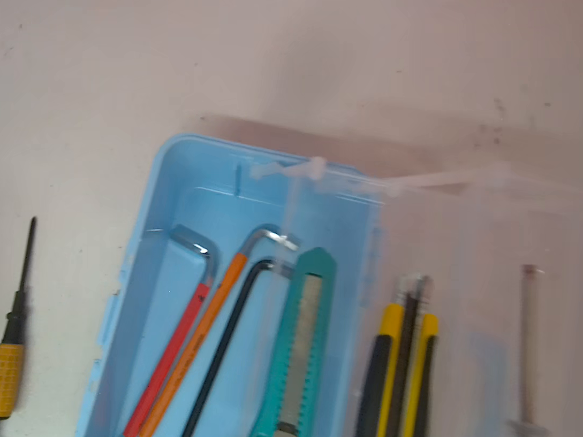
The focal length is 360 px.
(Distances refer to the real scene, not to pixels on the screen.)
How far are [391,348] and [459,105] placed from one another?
245mm

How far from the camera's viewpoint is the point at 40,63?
334mm

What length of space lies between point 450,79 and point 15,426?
18.74 inches

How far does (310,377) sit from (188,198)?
176 mm

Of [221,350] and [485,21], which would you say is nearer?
[221,350]

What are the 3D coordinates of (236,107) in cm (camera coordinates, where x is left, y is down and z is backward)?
(5.5, -9.7, -34.9)

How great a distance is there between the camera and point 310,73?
370 mm

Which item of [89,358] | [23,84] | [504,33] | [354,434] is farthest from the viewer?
[504,33]

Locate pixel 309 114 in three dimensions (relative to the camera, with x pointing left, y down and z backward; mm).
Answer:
(-12, -88, -357)

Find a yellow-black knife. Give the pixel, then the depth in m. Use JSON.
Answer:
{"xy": [395, 411], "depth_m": 0.206}

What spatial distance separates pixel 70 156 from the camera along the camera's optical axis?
1.017 ft

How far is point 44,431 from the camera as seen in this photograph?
23.9cm

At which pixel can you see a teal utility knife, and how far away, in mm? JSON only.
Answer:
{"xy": [303, 338], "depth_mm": 212}

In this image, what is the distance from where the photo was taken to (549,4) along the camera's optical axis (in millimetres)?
424

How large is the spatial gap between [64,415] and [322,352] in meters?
0.215

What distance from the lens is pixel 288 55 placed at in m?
0.373

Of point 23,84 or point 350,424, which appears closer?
point 350,424

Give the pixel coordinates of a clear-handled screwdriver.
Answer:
(526, 361)

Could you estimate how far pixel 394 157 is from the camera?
1.166ft

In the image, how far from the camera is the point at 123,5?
1.203 ft
